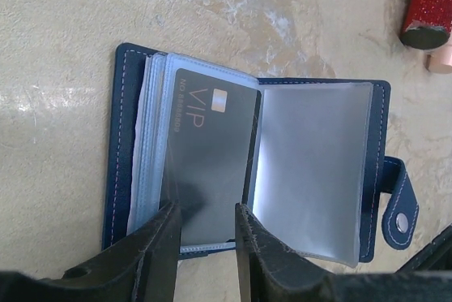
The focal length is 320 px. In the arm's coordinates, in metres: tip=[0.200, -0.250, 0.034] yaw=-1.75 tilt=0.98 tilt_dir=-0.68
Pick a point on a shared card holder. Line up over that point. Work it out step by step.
Shared card holder: pixel (214, 86)
Going straight down, the gripper lands at: (192, 206)
Gap right in the picture: about 0.009 m
Gap up in the picture: about 0.059 m
Picture right, in the arm's axes = (cos(yaw), sin(yaw)) = (cos(-1.75), sin(-1.75)) = (-0.178, -0.984)
Picture up, in the arm's axes = (-sin(yaw), cos(yaw)) = (0.984, -0.178)
Move = gap right * picture right + gap up * picture up = 0.009 * (-0.178, -0.984) + 0.059 * (0.984, -0.178) = (0.056, -0.019) m
New position = tip + move = (0.200, -0.250) + (0.056, -0.019) = (0.256, -0.269) m
Distance to move = sqrt(0.056^2 + (-0.019)^2) = 0.059 m
Lined up already (within 0.02 m)? 0.059 >= 0.02, so no
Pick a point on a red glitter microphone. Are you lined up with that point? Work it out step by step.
Red glitter microphone: pixel (432, 10)
Going straight down, the gripper lands at: (192, 206)
Gap right in the picture: about 0.234 m
Gap up in the picture: about 0.154 m
Picture right, in the arm's axes = (cos(yaw), sin(yaw)) = (cos(-1.75), sin(-1.75)) = (-0.178, -0.984)
Picture up, in the arm's axes = (-sin(yaw), cos(yaw)) = (0.984, -0.178)
Move = gap right * picture right + gap up * picture up = 0.234 * (-0.178, -0.984) + 0.154 * (0.984, -0.178) = (0.110, -0.258) m
New position = tip + move = (0.200, -0.250) + (0.110, -0.258) = (0.310, -0.508) m
Distance to move = sqrt(0.110^2 + (-0.258)^2) = 0.280 m
Lined up (within 0.02 m)? 0.280 >= 0.02, so no
